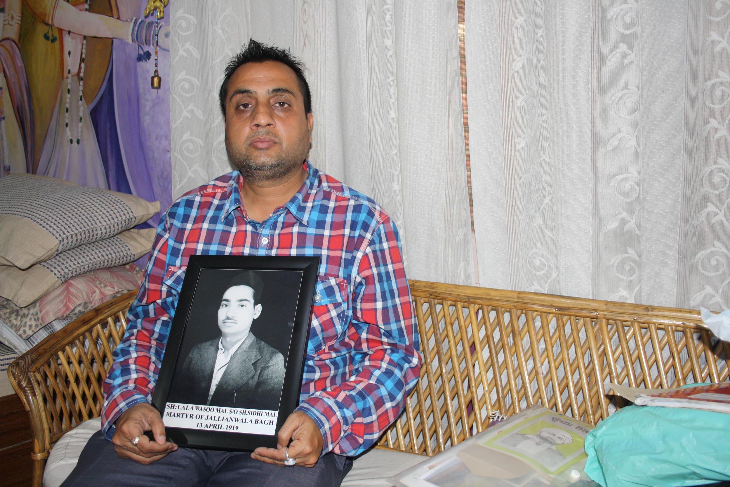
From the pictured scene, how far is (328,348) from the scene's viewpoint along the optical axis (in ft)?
3.63

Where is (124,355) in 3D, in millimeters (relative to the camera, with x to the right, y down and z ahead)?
(-535, 249, 1118)

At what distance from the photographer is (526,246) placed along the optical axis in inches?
46.3

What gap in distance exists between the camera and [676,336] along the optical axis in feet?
3.53

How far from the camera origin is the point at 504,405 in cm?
115

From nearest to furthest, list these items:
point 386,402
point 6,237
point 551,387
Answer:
point 386,402, point 551,387, point 6,237

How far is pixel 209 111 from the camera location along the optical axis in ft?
5.18

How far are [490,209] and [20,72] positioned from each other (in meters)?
2.05

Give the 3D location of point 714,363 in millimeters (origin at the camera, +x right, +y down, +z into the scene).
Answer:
(679, 233, 974)

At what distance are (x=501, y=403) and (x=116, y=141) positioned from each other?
167cm

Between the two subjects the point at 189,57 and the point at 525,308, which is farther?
the point at 189,57

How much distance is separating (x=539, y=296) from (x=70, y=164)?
189 cm

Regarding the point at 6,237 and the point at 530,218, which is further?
the point at 6,237

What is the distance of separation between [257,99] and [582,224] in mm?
812

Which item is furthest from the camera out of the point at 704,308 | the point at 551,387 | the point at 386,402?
the point at 551,387

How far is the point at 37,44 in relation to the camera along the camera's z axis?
206 cm

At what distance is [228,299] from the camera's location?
1.02 meters

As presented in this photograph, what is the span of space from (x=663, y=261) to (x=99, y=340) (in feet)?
5.41

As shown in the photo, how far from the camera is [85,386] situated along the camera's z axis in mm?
1311

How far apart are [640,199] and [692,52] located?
0.30m

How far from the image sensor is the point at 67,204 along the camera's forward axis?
1.53m

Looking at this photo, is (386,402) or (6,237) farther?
(6,237)

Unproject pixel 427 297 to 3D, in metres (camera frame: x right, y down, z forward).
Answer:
(0.16, 0.13, 1.25)
